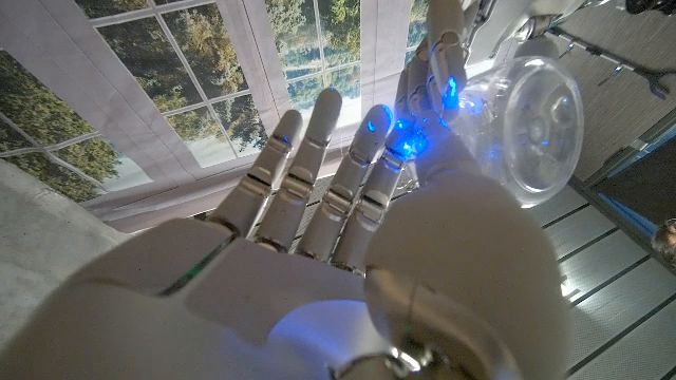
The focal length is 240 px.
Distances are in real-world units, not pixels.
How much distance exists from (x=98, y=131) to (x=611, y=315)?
88.77 inches

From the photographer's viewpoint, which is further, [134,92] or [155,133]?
[155,133]

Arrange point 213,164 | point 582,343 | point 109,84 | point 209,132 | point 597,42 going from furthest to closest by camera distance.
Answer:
point 597,42 → point 582,343 → point 213,164 → point 209,132 → point 109,84

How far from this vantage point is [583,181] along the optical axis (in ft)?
5.288

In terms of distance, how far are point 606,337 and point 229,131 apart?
76.44 inches

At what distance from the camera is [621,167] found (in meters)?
1.403

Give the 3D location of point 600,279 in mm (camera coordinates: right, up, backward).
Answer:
(1471, -424, -1348)

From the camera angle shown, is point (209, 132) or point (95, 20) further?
point (209, 132)

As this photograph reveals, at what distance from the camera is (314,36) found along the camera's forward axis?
0.607 metres

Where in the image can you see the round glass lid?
(539, 126)

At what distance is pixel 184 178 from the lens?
77.9 cm

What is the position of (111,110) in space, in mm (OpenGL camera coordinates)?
(-552, 195, -566)

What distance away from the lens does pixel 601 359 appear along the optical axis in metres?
1.156

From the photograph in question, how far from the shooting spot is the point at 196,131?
68.0cm

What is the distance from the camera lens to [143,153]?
2.203ft

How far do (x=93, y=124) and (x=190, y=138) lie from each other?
0.198 metres

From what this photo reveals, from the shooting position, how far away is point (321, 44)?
62.8 centimetres

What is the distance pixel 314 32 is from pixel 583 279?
1828mm
